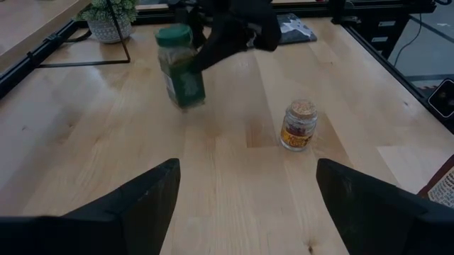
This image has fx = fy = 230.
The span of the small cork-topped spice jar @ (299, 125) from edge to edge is 4 centimetres.
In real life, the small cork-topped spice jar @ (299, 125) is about 7 centimetres long.
